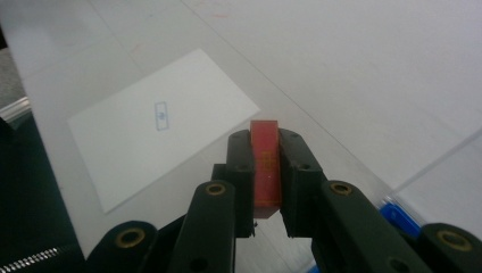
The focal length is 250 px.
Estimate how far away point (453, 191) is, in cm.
17.3
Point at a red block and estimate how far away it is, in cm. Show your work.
Position in the image: (265, 137)
Edge pixels: (263, 120), (268, 217)
Size in pixels = √((268 - 263)² + (217 - 120)²) = 97 px
Actual size ≈ 4.0 cm
Distance = focal length · actual size / size in pixels = 250 · 4.0 / 97 = 10.3 cm
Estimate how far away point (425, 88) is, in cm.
21.8
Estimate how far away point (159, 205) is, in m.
0.184
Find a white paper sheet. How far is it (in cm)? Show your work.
Position in the image: (139, 133)
Edge pixels: (87, 166), (227, 75)
Size in pixels = √((227 - 87)² + (166 - 75)²) = 167 px
Actual size ≈ 14.7 cm
Distance = focal length · actual size / size in pixels = 250 · 14.7 / 167 = 22.0 cm
